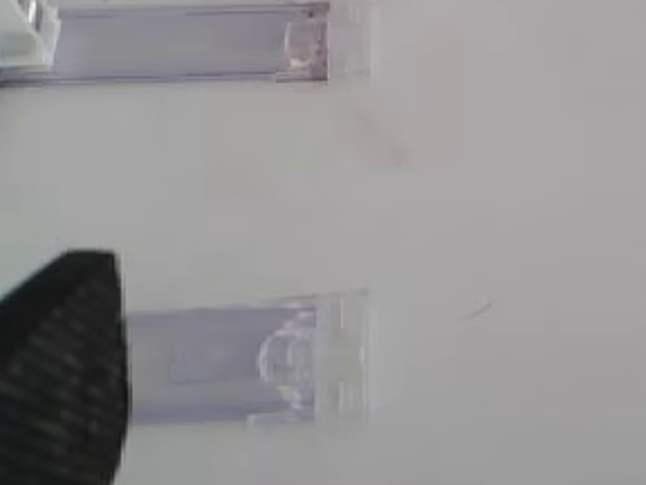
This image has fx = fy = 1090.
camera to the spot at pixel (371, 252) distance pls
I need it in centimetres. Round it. The spot at pixel (371, 252) sits about 36 centimetres away.
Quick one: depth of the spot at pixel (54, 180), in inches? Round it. Roughly 15 inches from the viewpoint.
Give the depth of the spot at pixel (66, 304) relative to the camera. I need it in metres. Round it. About 0.11 metres from the camera.
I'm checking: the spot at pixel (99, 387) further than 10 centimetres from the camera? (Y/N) Y
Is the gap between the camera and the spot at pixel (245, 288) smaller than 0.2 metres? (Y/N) N
